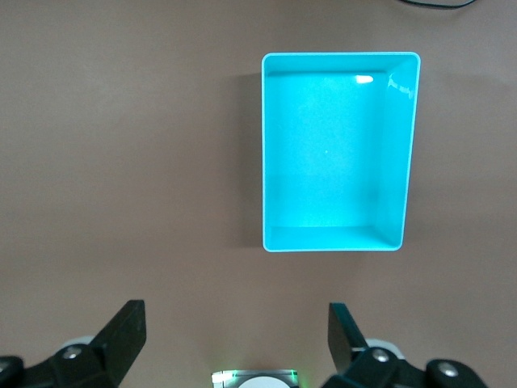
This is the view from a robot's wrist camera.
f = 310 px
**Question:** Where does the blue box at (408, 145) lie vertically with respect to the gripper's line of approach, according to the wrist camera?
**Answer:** A correction of 9.9 cm up.

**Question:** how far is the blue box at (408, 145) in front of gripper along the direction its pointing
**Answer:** 35.1 cm.

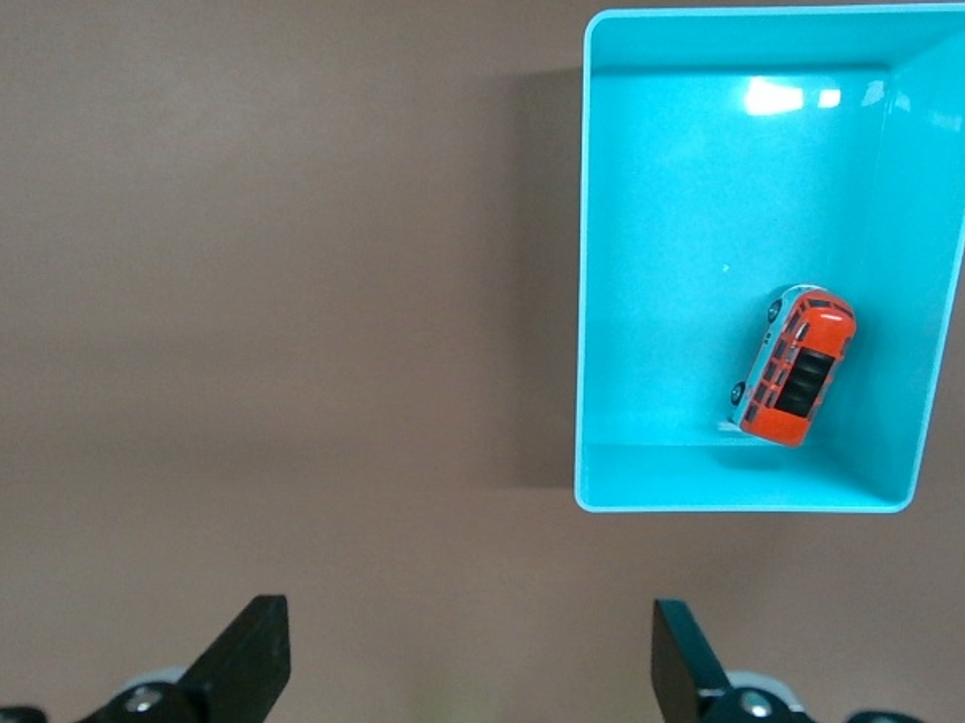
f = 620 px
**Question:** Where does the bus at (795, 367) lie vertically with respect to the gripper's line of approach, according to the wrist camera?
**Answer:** A correction of 3.9 cm up.

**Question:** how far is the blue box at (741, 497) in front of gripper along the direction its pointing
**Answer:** 28.0 cm.

